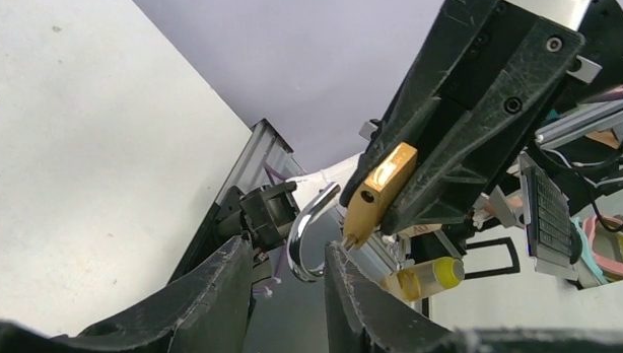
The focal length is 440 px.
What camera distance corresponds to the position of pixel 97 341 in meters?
0.062

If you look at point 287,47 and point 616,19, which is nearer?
point 616,19

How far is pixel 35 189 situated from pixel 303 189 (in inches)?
12.19

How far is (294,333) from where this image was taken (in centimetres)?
69.1

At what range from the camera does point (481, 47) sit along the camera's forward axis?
0.214m

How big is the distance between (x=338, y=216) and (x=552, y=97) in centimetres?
73.3

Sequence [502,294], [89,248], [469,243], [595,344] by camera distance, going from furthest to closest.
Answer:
[502,294]
[469,243]
[89,248]
[595,344]

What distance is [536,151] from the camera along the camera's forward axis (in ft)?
2.444

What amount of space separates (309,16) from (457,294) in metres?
2.558

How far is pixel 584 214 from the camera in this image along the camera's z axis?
8.443 ft

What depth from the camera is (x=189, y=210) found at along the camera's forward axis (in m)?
0.627

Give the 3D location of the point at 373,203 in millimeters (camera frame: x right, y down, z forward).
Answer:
(23, 10, 165)

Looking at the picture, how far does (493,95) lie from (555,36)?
36 mm

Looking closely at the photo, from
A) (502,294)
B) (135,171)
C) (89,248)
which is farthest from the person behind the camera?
(502,294)

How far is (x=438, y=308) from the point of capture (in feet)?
9.538

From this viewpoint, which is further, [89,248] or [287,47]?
[287,47]

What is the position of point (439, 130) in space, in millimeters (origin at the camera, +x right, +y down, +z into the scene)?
(61, -22, 212)

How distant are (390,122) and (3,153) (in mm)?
446

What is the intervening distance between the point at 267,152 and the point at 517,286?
7.593 ft

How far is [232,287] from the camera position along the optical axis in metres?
0.111

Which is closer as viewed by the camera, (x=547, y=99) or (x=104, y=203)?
(x=547, y=99)

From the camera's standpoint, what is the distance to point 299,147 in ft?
2.977

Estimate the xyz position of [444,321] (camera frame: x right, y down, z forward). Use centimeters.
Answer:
(85.7, 93.1, 279.5)
